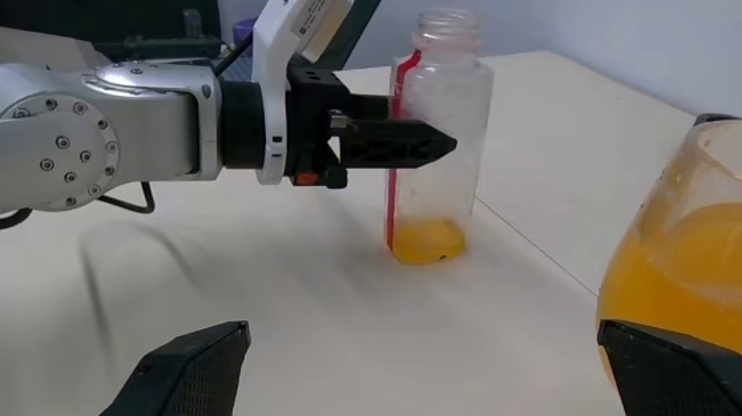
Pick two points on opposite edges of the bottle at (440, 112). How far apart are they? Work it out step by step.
True size ≈ 16.3 cm
Opposite edges: (435, 260), (445, 9)
Size in the image = √((445 − 435)² + (260 − 9)²) = 251 px
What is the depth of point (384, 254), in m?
0.383
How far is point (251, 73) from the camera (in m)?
0.295
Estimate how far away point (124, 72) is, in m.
0.265
